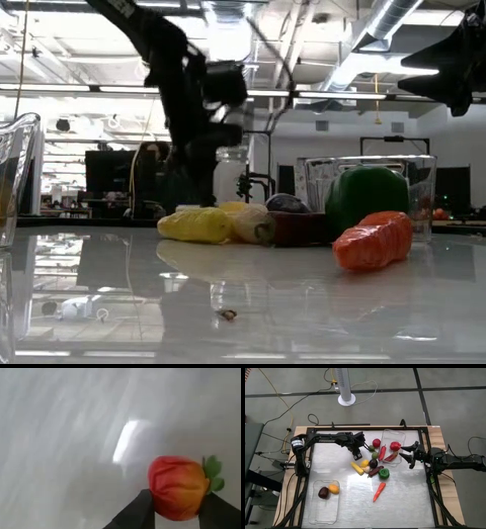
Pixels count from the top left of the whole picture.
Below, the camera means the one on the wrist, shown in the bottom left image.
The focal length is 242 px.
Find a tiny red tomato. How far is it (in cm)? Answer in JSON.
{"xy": [176, 487], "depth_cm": 10.3}
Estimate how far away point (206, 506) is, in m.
0.092
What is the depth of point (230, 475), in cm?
15.5
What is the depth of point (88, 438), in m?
0.157
